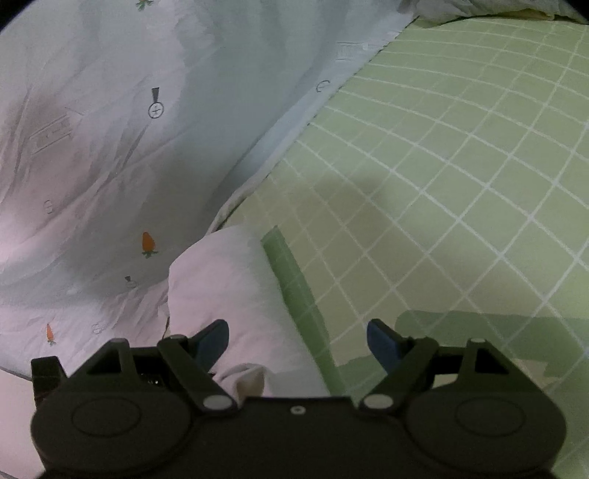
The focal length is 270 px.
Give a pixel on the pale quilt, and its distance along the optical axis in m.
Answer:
(110, 147), 0.324 m

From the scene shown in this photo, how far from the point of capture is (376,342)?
0.379 ft

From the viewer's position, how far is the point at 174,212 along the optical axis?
403 mm

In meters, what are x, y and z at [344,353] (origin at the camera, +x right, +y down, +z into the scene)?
(0.031, 0.072, 0.190)

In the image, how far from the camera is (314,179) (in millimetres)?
304

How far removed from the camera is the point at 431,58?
0.752ft

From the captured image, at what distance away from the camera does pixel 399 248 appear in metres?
0.189

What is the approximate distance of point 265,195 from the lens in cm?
37.3

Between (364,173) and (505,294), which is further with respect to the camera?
(364,173)

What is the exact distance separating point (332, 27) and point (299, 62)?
0.340 ft

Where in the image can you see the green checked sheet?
[442, 177]

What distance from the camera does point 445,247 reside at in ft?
0.519

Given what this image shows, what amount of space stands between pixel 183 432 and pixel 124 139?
434mm

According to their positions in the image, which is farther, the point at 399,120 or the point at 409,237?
the point at 399,120

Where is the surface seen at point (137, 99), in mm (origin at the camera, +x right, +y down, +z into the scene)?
(-248, -235, 310)

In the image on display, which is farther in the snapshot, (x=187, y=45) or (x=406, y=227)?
(x=187, y=45)

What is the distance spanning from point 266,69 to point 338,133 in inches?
7.30

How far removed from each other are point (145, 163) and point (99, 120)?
0.116 m

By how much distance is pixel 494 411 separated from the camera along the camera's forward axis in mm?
42
